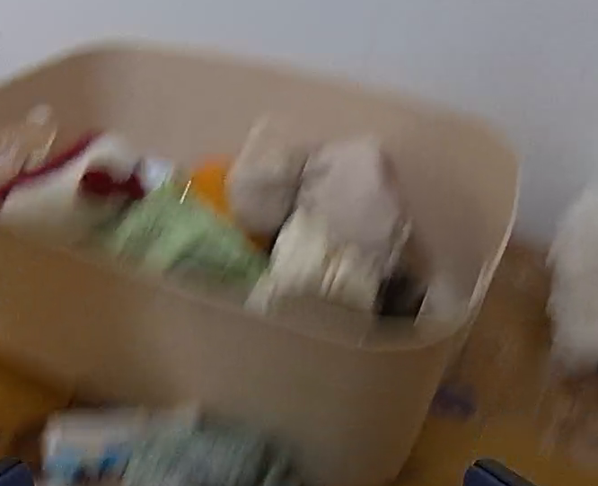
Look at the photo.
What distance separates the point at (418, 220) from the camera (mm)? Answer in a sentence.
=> The camera sees the point at (418, 220) at a depth of 402 millimeters.
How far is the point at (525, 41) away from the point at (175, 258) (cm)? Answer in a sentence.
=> Measured in 3D, the distance from the point at (525, 41) to the point at (175, 258) is 26.9 centimeters.
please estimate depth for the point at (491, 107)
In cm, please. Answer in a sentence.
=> The distance between the lens and the point at (491, 107) is 44.3 centimeters.
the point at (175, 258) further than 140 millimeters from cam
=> yes
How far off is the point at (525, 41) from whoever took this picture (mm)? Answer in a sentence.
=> In camera coordinates, the point at (525, 41) has a depth of 411 millimeters.
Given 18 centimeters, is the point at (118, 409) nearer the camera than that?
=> no
